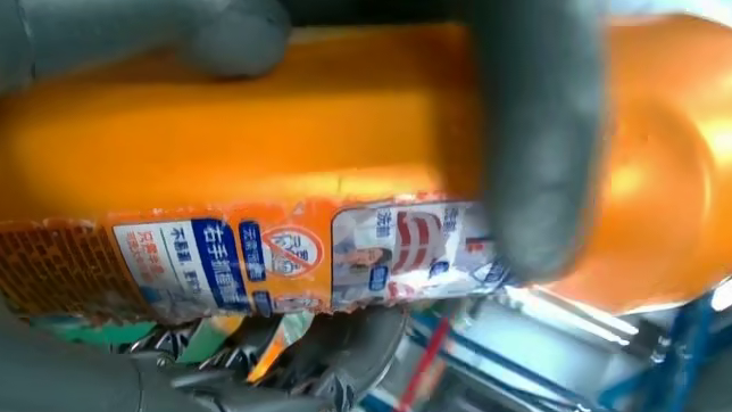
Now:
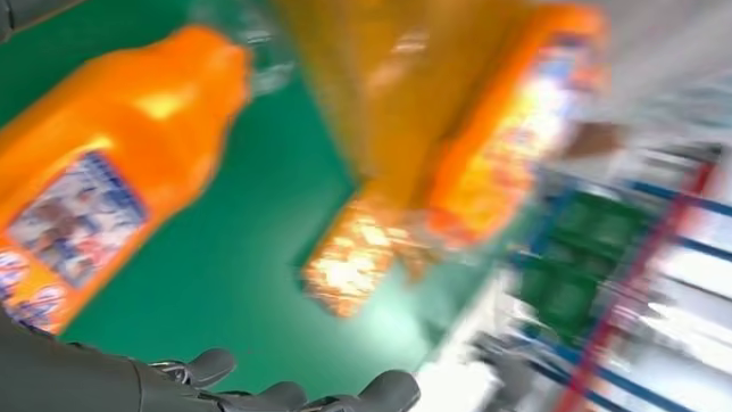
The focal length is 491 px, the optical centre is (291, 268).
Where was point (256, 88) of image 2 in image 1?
hidden
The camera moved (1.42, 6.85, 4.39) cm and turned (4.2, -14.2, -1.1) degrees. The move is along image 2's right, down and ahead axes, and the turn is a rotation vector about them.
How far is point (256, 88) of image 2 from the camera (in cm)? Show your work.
Same point in image 1: hidden, so can't triangulate
Depth: about 35.4 cm
